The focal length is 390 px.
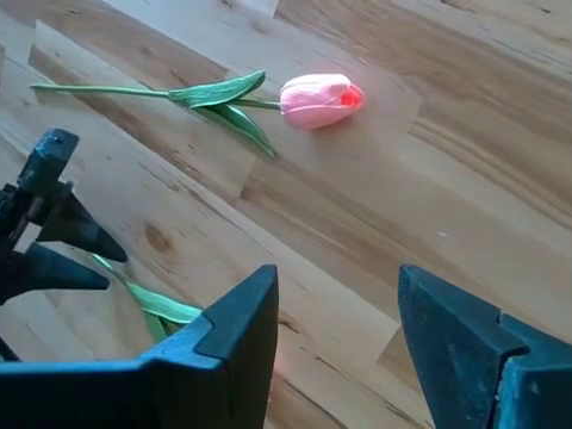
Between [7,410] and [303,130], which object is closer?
[7,410]

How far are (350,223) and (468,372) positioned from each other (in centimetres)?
18.3

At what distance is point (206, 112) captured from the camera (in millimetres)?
295

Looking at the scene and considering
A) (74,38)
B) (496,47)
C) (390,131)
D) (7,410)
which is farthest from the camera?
(74,38)

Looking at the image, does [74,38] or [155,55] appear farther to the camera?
[74,38]

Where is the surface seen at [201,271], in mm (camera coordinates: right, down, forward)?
(-67, 45, 316)

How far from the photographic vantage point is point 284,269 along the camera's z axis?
278mm

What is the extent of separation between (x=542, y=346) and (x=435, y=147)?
175 millimetres

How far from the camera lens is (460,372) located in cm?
7.0

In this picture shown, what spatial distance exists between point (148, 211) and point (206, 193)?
0.219 feet

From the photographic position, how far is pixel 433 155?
0.718 ft

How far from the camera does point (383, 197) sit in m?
0.237

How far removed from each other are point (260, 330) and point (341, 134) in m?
0.188

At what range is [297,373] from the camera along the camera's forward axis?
0.283 metres

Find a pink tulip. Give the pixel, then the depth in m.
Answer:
(321, 99), 0.220 m

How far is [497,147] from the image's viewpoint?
202 millimetres

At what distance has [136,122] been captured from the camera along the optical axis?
0.332 m

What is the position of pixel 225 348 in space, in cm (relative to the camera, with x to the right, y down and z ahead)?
(-0.9, 2.1, 6.2)
